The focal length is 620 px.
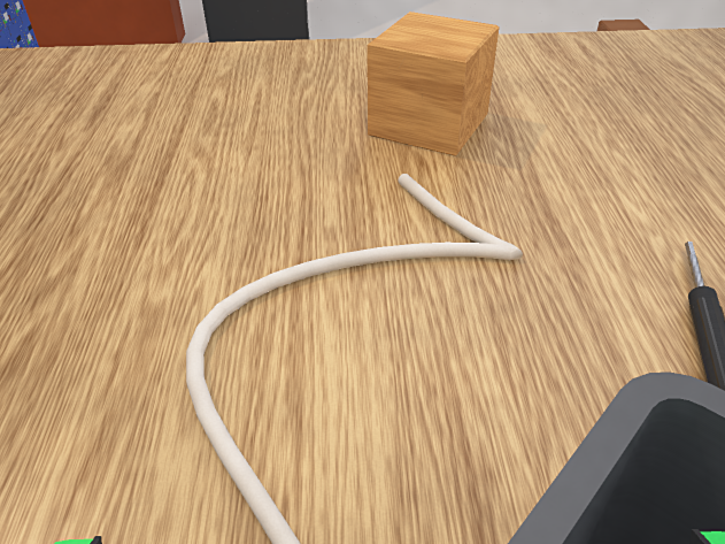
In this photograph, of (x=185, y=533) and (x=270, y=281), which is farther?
(x=270, y=281)

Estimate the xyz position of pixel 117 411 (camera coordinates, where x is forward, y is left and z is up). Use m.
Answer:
(0.229, 0.091, -0.052)

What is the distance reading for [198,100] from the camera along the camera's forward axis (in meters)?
0.423

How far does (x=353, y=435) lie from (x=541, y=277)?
119 millimetres

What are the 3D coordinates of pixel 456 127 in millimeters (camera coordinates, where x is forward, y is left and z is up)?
(351, -53, 82)

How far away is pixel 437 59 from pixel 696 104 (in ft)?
0.650

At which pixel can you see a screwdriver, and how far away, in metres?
[708,326], 0.244 metres

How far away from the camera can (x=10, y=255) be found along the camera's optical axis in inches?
11.74

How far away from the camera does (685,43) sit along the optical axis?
0.490 m

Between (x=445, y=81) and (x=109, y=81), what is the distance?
257 millimetres

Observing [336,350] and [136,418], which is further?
[336,350]

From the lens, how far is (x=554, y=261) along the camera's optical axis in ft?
0.954

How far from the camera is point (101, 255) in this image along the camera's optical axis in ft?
0.976

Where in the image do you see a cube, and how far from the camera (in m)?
(430, 81), 0.341 m

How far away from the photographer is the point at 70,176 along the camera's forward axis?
0.352 meters

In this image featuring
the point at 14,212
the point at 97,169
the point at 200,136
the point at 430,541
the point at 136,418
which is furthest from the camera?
the point at 200,136

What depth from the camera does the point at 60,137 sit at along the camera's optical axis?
0.386 m

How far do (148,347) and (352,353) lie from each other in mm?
83

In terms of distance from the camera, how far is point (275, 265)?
0.291m
